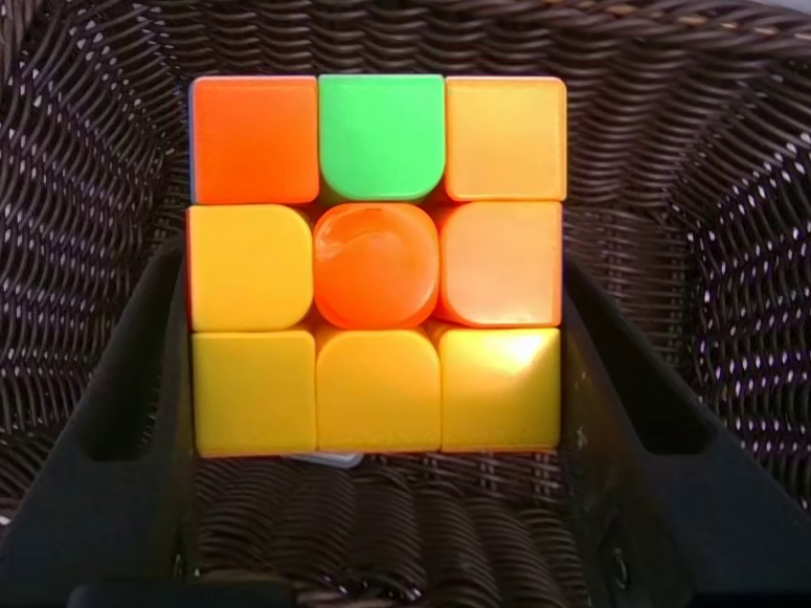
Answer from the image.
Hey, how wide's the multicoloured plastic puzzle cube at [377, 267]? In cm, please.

6 cm

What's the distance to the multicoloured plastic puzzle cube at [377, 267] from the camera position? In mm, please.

110 mm

